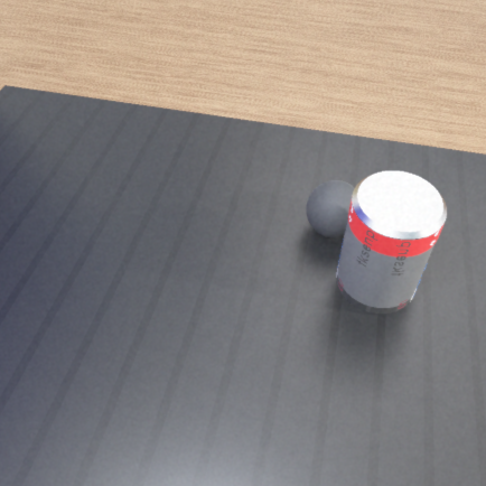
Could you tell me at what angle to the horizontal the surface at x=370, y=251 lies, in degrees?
About 90°
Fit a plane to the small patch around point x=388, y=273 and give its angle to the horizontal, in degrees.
About 90°
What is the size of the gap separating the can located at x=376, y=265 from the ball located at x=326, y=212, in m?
About 0.011 m
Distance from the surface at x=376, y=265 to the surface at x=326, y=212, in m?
About 0.091 m
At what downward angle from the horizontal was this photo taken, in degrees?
About 50°
